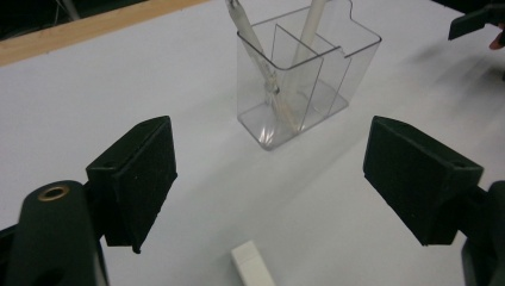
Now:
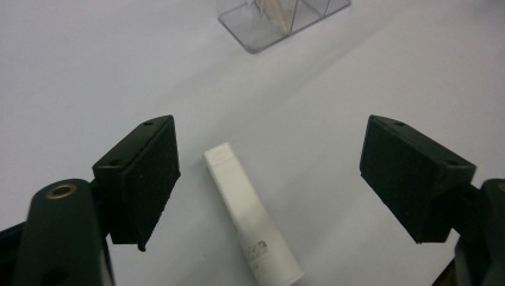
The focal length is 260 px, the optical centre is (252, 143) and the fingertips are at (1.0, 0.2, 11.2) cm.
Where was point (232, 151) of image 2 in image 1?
[256, 249]
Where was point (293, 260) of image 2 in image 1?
out of view
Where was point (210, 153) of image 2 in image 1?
[236, 251]
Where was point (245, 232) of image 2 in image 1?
out of view
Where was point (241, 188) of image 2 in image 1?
out of view
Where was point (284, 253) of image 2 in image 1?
out of view
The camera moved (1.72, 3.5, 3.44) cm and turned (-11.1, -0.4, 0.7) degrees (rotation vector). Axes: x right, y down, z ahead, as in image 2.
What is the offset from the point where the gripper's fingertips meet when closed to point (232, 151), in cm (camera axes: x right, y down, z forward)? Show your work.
Match in image 1: (256, 249)
Lens distortion: small
With the camera's turn undone = (256, 249) rotated by (11.1, 0.4, -0.7) degrees = (258, 194)
Disparity in y = 194 - 151 = 43 px
Pixels from centre = 194 - 143 = 51 px
Depth = (focal length · move down - pixels from centre · move ahead) / disparity = (260 · 3.5 - 51 · 3.44) / 43 = (910 - 175.44) / 43 = 734.56 / 43 = 17.1 cm
Right of the camera = (x - centre x) · depth / focal length = (232 - 252) · 17.1 / 260 = -1.3 cm
Down from the camera = (y - centre y) · depth / focal length = (151 - 143) · 17.1 / 260 = 0.5 cm
From the fingertips = (right, down, depth) - fingertips = (-1.3, 0.5, 17.1) - (1.0, 0.2, 11.2) = (-2.3, 0.3, 5.9) cm
If I closed now, would that point be between the fingertips? no
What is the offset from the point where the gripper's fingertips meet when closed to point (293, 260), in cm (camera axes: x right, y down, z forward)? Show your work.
Match in image 1: out of view, so can't triangulate
Depth ≈ 14.0 cm
Right of the camera = (x - centre x) · depth / focal length = (293 - 252) · 14.0 / 260 = 2.2 cm
Down from the camera = (y - centre y) · depth / focal length = (260 - 143) · 14.0 / 260 = 6.3 cm
From the fingertips = (right, down, depth) - fingertips = (2.2, 6.3, 14.0) - (1.0, 0.2, 11.2) = (1.2, 6.1, 2.8) cm
If I closed now, would that point be between the fingertips? no
